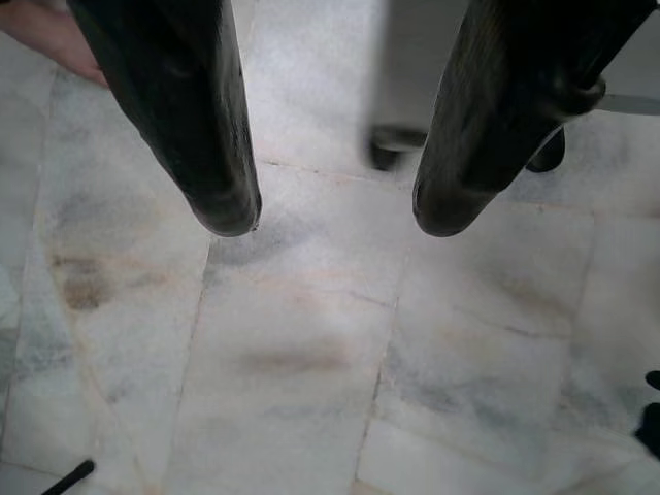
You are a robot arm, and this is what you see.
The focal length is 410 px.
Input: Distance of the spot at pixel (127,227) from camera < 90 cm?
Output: Yep.
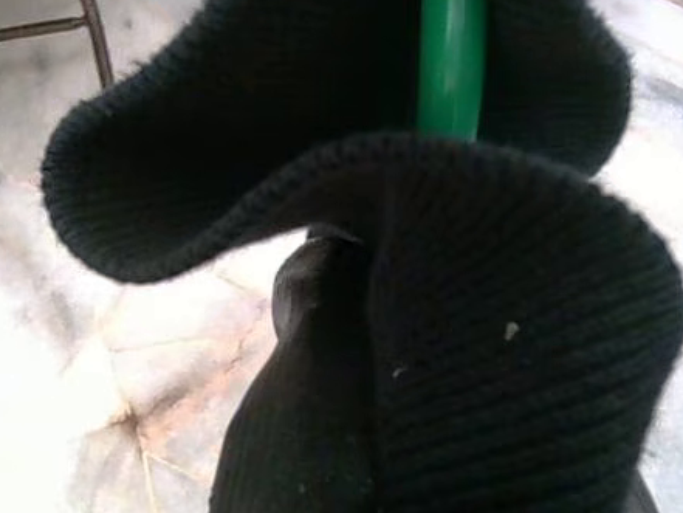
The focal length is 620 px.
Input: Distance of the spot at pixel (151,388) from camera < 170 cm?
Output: Yep.
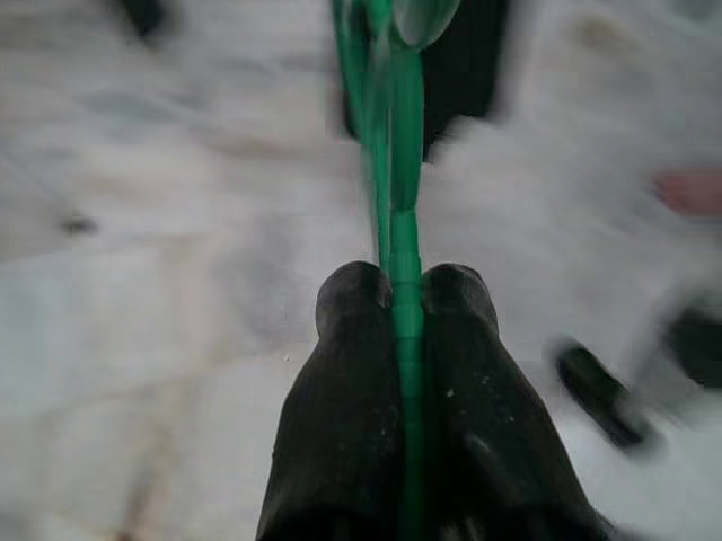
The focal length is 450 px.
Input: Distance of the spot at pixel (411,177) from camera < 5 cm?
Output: Nope.
